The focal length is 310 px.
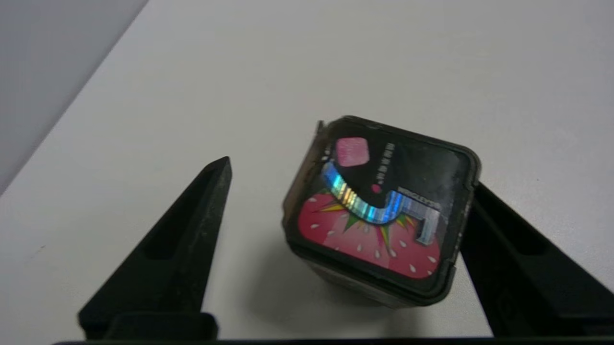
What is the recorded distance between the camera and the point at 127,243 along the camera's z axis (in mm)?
184

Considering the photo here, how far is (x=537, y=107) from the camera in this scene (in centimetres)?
17.9

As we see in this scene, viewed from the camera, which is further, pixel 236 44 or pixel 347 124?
pixel 236 44

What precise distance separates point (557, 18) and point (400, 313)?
217 mm

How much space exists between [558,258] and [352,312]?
0.10m

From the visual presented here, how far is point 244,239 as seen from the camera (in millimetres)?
172

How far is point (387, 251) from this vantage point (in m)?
0.08

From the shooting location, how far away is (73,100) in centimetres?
23.7

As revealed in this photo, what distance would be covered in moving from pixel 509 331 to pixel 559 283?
0.02 m

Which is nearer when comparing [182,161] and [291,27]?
[182,161]

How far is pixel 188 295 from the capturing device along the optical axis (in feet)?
0.25

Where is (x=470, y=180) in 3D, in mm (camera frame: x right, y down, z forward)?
(47, 3, 87)

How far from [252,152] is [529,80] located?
0.579 ft

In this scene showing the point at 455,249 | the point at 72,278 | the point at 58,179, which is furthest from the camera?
the point at 58,179

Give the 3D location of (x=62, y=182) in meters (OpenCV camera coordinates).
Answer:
(-0.165, 0.009, 0.210)

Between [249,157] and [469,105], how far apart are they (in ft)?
0.45

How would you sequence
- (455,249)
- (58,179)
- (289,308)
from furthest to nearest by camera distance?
(58,179) > (289,308) > (455,249)

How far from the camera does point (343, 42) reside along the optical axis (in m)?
0.22

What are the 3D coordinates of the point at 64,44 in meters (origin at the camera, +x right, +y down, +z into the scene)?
(-0.173, -0.091, 0.222)

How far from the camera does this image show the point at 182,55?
24.4 centimetres

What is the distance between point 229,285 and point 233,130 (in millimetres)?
97

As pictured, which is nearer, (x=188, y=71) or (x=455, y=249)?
(x=455, y=249)

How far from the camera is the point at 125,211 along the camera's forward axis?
19.3cm
